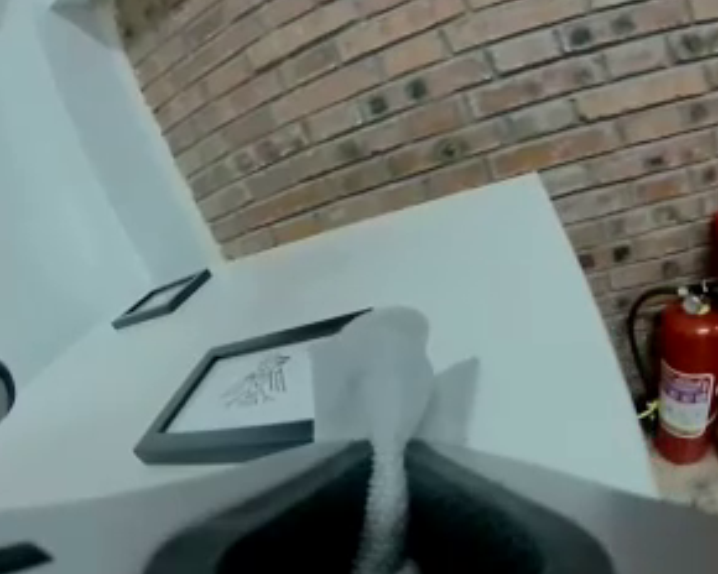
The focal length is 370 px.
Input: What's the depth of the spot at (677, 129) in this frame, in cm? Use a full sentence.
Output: The spot at (677, 129) appears at a camera distance of 48.0 cm.
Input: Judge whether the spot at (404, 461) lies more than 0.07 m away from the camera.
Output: Yep
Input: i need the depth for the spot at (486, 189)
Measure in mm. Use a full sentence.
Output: Seen from the camera, the spot at (486, 189) lies at a depth of 429 mm.
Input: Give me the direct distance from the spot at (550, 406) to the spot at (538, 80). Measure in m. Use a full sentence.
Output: The distance separating the spot at (550, 406) and the spot at (538, 80) is roughly 0.590 m.
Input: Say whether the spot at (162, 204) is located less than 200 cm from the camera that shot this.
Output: Yep
